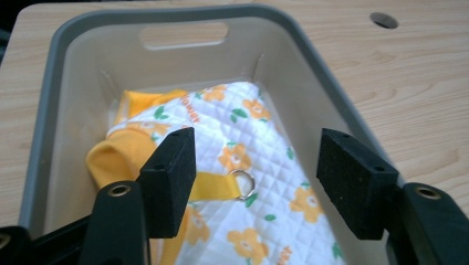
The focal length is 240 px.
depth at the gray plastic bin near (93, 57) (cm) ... 20.5
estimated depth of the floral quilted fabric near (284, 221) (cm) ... 17.5
